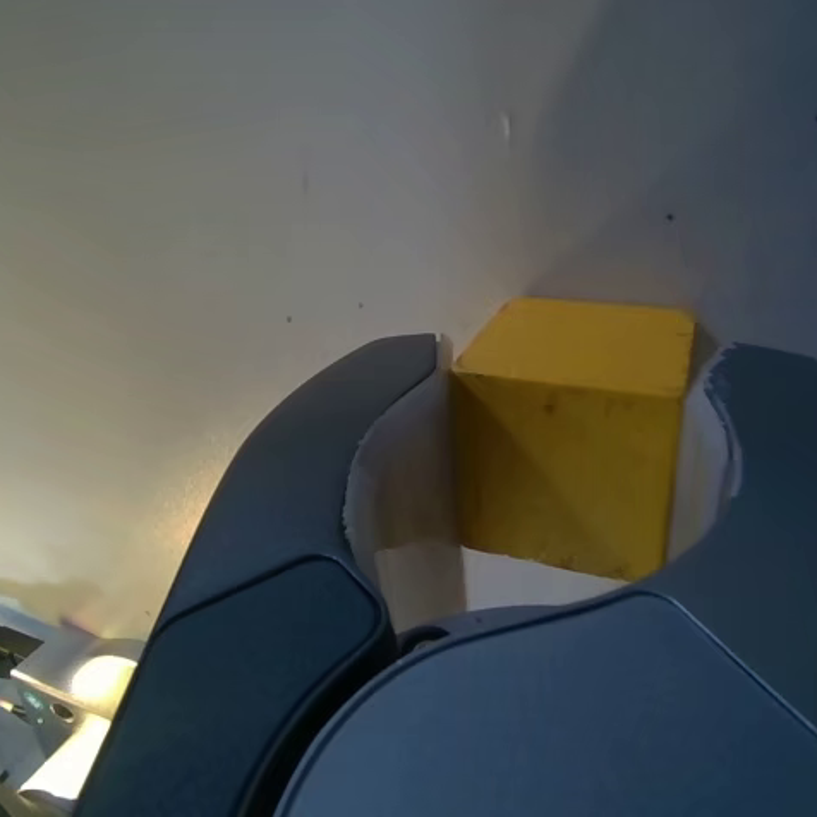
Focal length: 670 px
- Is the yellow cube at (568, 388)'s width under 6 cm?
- Yep.
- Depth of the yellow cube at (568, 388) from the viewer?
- It's roughly 0.106 m from the lens.
